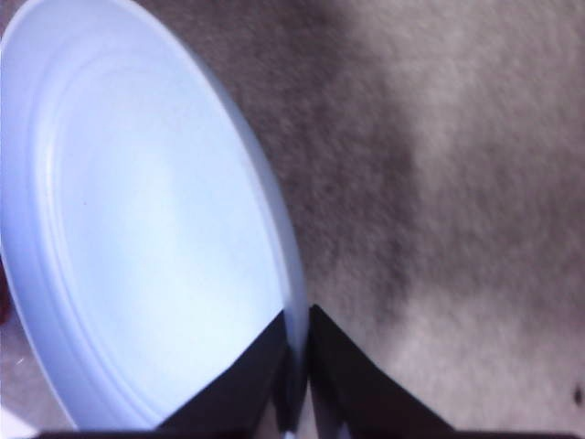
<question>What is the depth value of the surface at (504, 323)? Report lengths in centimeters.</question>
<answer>about 12.2cm</answer>
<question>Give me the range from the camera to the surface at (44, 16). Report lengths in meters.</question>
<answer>about 0.148m</answer>
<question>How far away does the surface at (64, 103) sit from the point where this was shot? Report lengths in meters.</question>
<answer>about 0.175m</answer>
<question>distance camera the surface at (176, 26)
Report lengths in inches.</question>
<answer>about 6.7in</answer>
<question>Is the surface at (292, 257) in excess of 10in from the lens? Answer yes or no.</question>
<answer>no</answer>
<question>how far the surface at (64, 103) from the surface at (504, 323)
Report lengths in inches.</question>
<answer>about 7.3in</answer>
